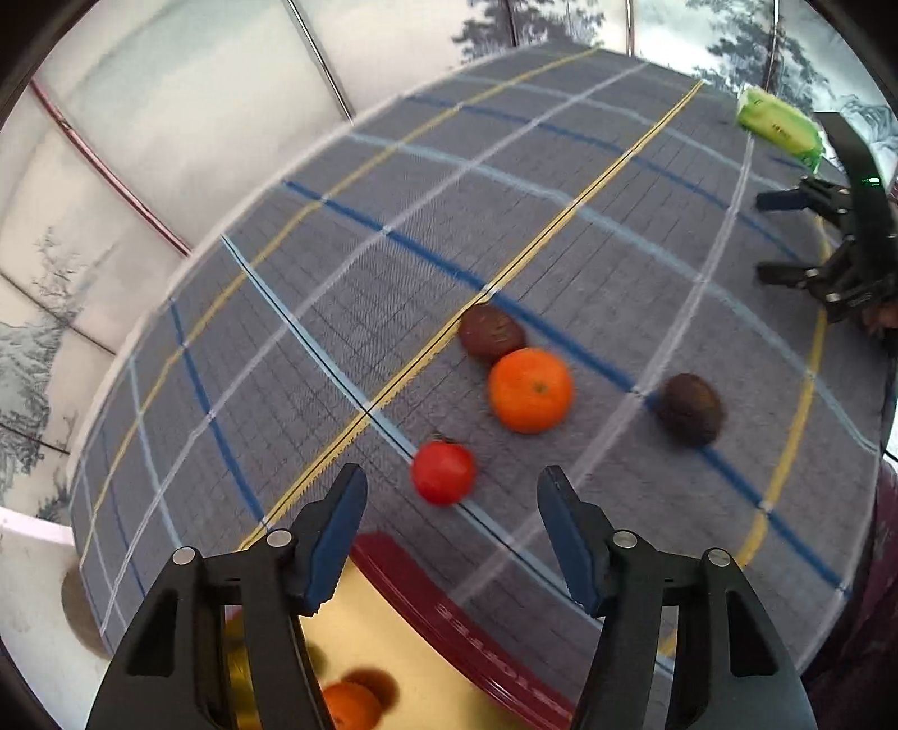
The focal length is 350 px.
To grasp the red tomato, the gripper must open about 3.0 cm.
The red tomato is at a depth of 15.6 cm.
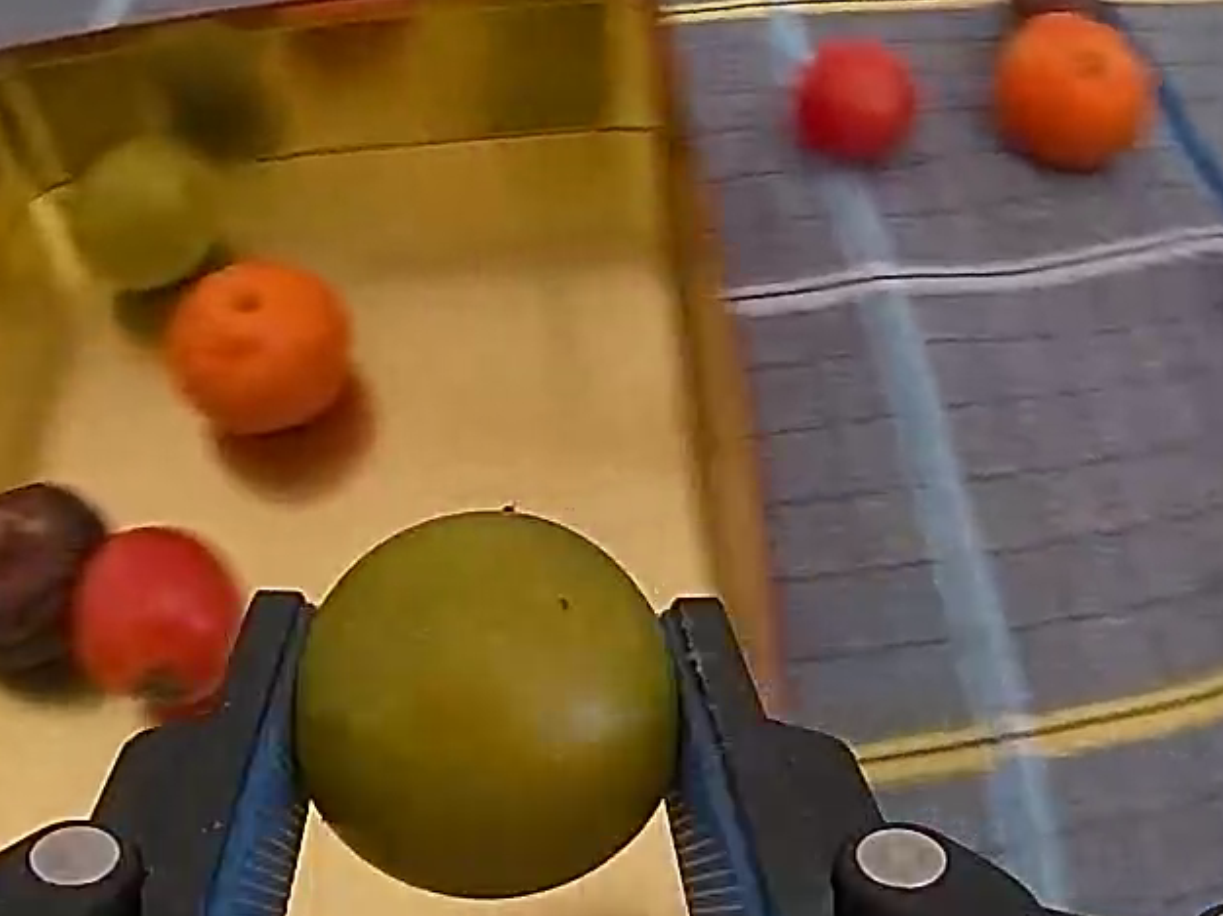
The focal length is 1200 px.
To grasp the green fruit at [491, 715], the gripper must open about 3.3 cm.
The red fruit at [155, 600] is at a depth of 20.1 cm.
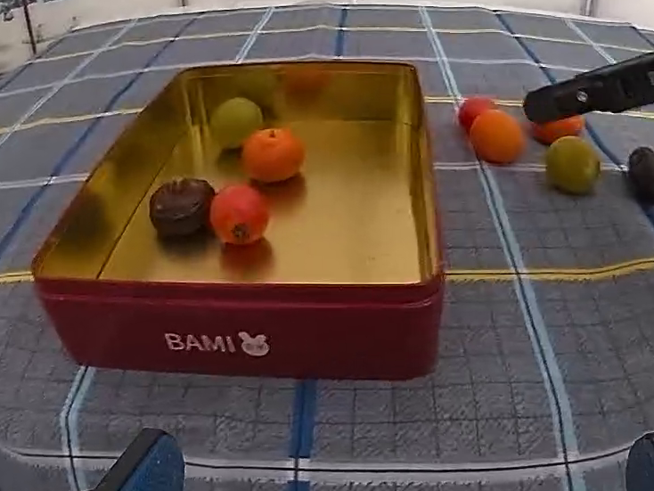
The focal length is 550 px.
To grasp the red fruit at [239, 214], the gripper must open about 3.2 cm.
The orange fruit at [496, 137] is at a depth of 35.1 cm.
